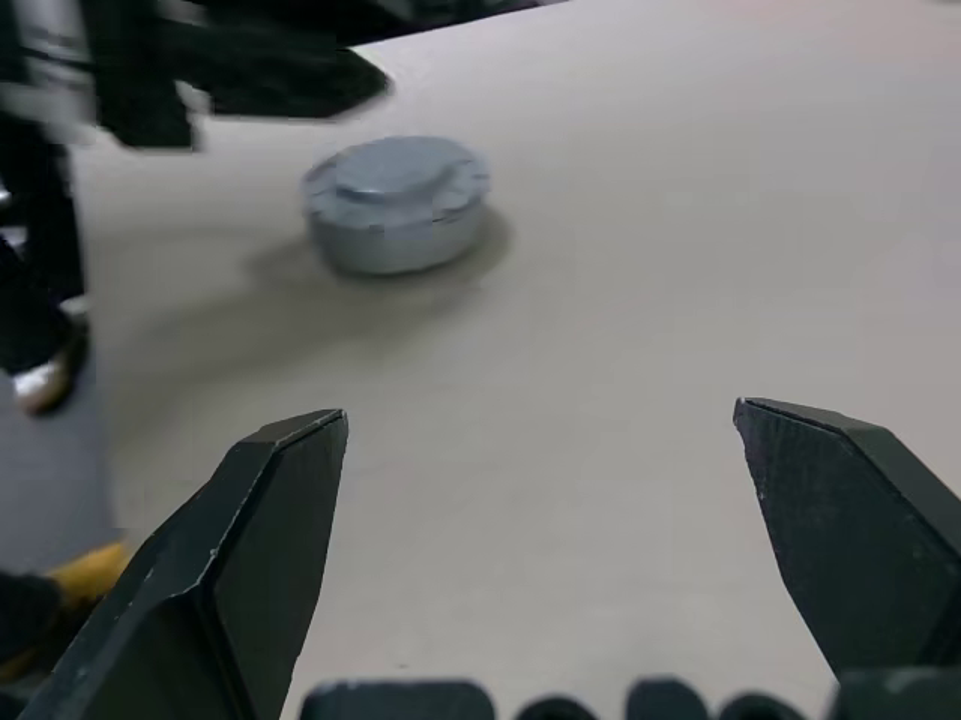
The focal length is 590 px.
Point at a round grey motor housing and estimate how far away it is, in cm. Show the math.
Location: (395, 203)
Edge pixels: (305, 205), (481, 205)
Size in the image = 481 − 305 = 176 px
True size ≈ 8.3 cm
Depth = focal length × true size / size in the image = 590 × 8.3 / 176 = 27.8 cm
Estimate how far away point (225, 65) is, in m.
0.213
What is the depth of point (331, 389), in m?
0.226
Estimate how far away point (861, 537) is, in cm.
7.0
